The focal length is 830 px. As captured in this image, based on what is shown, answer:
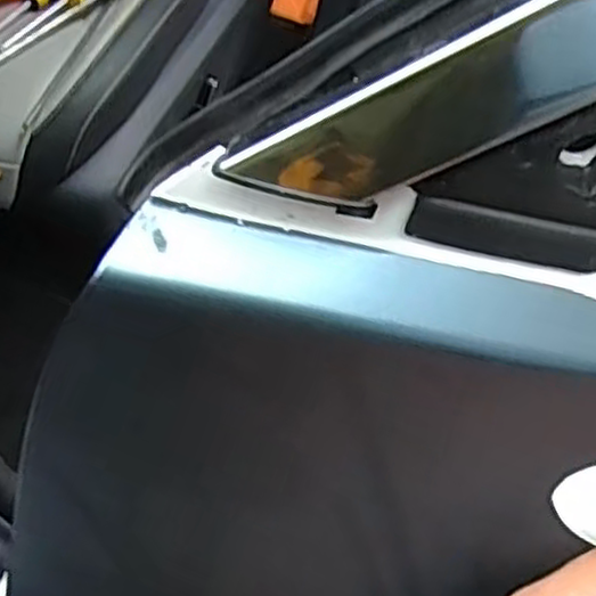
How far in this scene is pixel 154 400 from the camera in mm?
231

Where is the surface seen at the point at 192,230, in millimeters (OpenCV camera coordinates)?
(-26, -17, 206)

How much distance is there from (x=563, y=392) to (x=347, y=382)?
0.235 feet

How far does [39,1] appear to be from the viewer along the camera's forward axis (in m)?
0.892

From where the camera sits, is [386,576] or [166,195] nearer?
[166,195]

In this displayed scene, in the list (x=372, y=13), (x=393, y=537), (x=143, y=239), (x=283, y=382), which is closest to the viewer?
(x=372, y=13)

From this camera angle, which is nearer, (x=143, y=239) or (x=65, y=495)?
(x=143, y=239)

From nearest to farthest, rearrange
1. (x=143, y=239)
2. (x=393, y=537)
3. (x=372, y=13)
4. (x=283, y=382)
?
(x=372, y=13)
(x=143, y=239)
(x=283, y=382)
(x=393, y=537)

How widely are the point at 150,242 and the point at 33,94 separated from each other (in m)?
0.669

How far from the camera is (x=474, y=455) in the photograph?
262 mm

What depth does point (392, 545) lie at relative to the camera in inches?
10.87

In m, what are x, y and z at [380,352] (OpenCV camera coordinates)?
(0.023, 0.016, 0.236)

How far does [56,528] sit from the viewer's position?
265 millimetres

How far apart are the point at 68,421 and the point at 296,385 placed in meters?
0.065

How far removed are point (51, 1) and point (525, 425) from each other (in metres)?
0.807

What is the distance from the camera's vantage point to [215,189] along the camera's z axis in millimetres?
202

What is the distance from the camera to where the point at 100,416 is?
0.763 feet

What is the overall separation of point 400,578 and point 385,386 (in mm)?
80

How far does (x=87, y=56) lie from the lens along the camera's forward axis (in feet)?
2.788

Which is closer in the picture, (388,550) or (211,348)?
(211,348)

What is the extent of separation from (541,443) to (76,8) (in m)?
0.788

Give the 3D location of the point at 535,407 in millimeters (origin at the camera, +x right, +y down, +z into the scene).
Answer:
(74, 34, 260)

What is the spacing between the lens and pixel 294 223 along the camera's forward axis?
0.687ft
